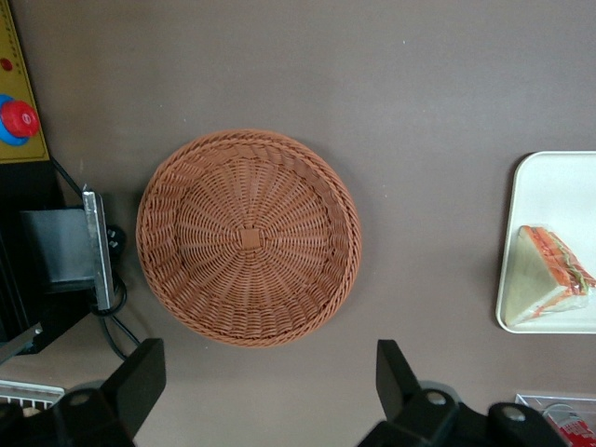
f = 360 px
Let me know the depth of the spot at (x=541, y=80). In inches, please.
18.1in.
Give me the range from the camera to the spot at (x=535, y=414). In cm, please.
9.4cm.
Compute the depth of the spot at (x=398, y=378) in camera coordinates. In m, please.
0.115m.
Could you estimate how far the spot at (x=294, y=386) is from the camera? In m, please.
0.579m.
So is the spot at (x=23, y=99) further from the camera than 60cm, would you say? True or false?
False.
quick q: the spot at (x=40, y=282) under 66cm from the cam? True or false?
True.
